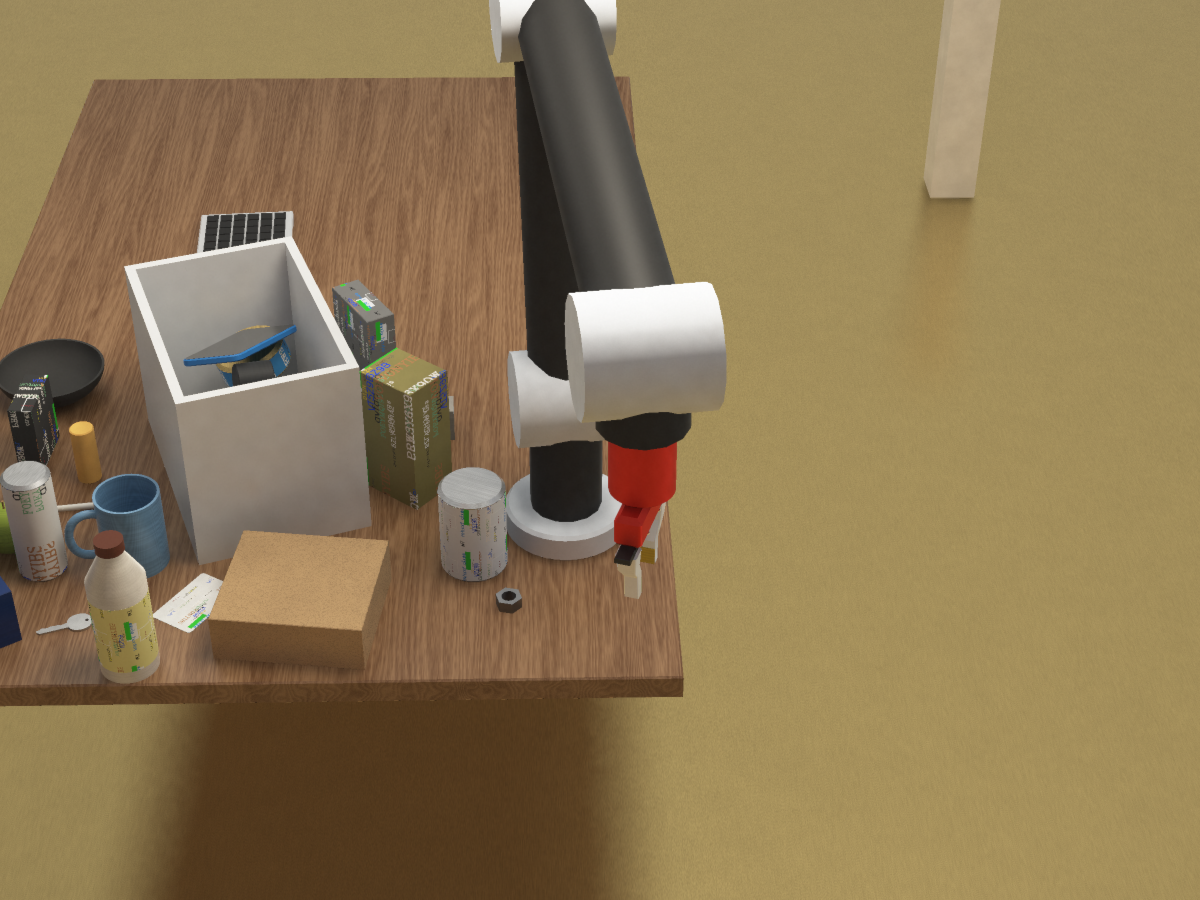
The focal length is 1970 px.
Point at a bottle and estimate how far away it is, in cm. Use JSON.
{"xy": [121, 612], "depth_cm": 199.2}
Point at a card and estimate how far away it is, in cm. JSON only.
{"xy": [191, 604], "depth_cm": 214.8}
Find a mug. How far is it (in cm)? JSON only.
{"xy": [130, 517], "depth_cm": 213.0}
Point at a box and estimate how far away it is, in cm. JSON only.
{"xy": [33, 420], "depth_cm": 229.5}
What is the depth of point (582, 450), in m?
2.161
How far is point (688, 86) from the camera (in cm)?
463.2
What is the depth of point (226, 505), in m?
2.171
